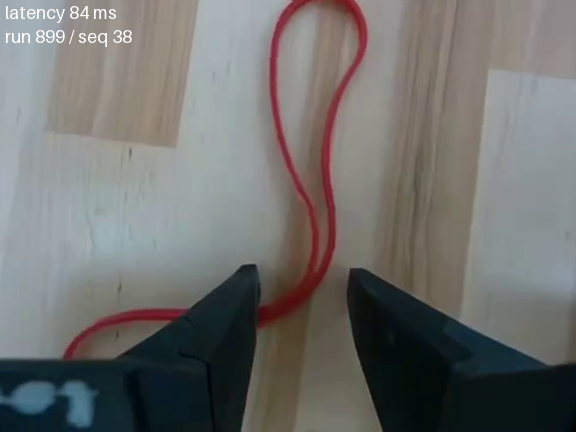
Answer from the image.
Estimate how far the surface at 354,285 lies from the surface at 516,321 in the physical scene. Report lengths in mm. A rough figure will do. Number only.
46
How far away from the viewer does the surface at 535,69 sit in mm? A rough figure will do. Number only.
103
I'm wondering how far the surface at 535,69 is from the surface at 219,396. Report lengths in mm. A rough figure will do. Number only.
109
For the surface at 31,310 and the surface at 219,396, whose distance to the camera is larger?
surface at 31,310
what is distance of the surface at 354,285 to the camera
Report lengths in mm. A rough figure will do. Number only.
97
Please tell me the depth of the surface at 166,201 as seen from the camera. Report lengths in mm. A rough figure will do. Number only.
99
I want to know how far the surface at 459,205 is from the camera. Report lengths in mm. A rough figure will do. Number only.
103
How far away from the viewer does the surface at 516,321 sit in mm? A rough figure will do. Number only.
105
